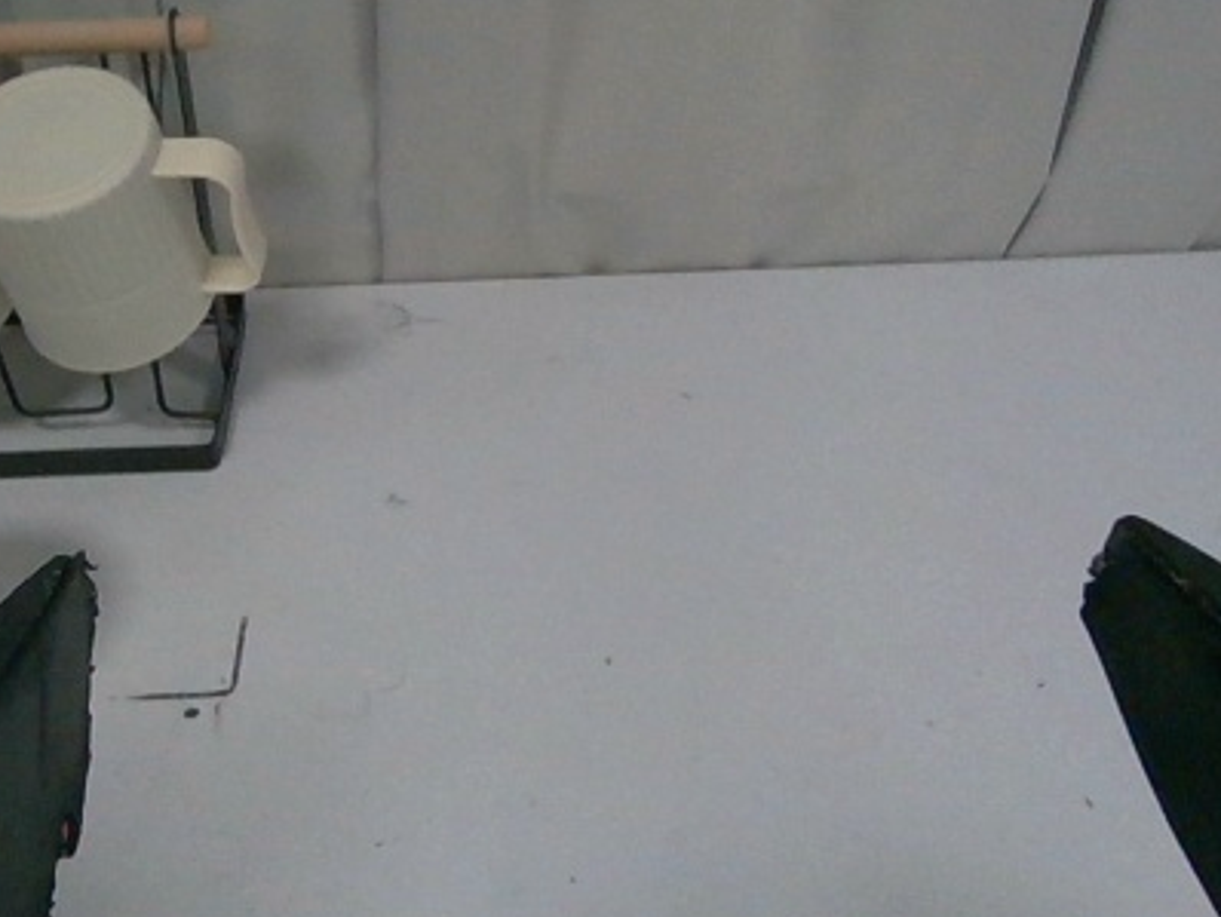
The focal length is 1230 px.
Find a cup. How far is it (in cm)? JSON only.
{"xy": [69, 182], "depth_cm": 42.2}
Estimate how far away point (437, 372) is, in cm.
58.4
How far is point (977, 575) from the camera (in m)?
0.459
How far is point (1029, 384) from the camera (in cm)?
56.3
